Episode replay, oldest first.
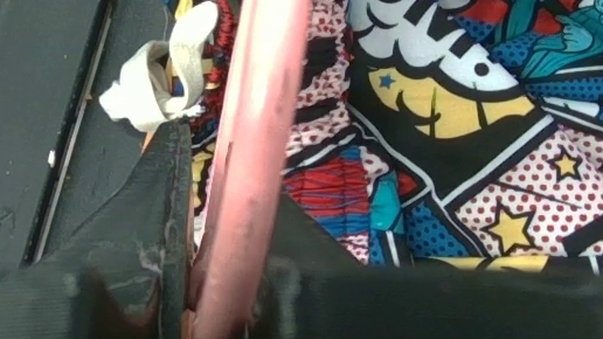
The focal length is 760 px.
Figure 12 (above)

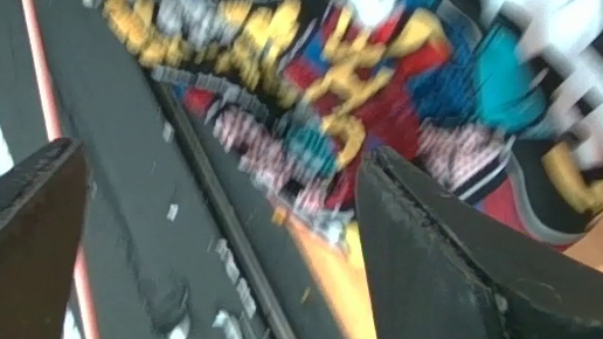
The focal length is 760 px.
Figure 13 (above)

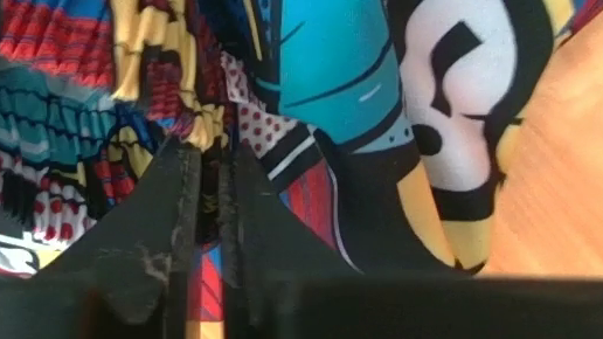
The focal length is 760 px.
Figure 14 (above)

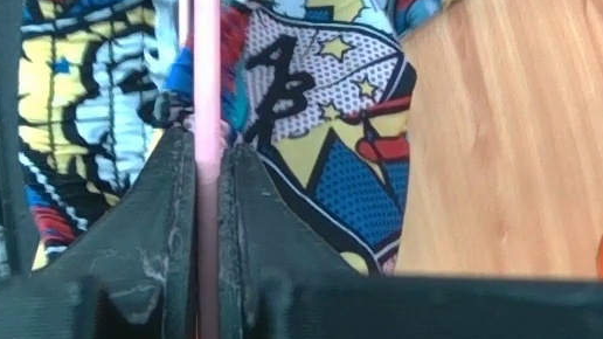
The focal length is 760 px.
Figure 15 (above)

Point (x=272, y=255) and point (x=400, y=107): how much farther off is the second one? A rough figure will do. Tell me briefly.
Point (x=400, y=107) is 33cm farther back.
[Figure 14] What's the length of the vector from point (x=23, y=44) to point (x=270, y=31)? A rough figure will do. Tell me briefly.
Estimated: 5cm.
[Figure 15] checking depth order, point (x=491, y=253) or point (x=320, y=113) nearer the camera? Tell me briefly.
Point (x=320, y=113) is closer.
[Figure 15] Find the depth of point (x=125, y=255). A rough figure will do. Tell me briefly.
Depth: 9cm.
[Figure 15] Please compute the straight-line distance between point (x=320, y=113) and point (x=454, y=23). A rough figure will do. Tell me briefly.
Roughly 14cm.
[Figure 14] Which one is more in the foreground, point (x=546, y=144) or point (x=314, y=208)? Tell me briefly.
Point (x=314, y=208), it seems.
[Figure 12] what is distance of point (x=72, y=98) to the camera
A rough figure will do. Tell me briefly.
About 35cm.
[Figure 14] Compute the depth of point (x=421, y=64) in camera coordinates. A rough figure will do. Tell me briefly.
Estimated at 16cm.
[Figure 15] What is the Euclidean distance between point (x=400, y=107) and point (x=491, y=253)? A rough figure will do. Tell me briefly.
Best guess: 12cm.
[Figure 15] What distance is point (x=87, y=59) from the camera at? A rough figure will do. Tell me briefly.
About 24cm from the camera.
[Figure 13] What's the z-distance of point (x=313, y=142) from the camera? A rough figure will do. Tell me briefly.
Approximately 32cm.
